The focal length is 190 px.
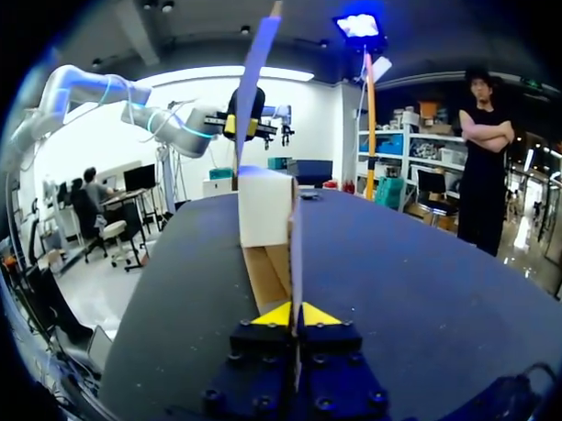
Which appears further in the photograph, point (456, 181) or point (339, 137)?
point (339, 137)

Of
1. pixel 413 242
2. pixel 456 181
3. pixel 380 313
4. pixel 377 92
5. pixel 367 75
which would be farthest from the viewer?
pixel 377 92

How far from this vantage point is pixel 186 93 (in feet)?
8.16

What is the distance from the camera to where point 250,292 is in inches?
8.67

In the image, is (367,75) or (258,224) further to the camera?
(367,75)

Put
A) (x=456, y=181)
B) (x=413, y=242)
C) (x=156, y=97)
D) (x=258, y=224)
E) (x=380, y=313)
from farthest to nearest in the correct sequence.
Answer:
1. (x=156, y=97)
2. (x=456, y=181)
3. (x=413, y=242)
4. (x=380, y=313)
5. (x=258, y=224)

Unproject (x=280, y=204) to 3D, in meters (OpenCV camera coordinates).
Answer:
(0.000, -0.004, 0.124)

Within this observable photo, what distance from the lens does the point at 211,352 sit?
13.1 centimetres

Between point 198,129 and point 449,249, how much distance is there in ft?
2.26

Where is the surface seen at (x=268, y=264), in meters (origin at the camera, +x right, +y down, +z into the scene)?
(-0.019, 0.081, 0.280)

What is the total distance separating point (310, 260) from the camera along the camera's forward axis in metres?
0.29

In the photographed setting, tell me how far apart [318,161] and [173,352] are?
5.152 feet

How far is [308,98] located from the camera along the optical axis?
319.0cm

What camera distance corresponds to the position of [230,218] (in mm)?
504

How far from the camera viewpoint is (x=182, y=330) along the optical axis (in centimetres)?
15.2

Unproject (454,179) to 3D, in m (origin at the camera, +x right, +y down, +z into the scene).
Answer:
(2.176, -0.474, 1.688)

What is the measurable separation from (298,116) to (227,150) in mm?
1426

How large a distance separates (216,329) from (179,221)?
0.41 metres

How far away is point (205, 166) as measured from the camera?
289.3 cm

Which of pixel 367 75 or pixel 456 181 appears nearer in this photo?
pixel 367 75

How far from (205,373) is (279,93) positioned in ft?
12.03

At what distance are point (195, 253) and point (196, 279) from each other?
0.274 ft

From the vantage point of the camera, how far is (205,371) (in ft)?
0.36
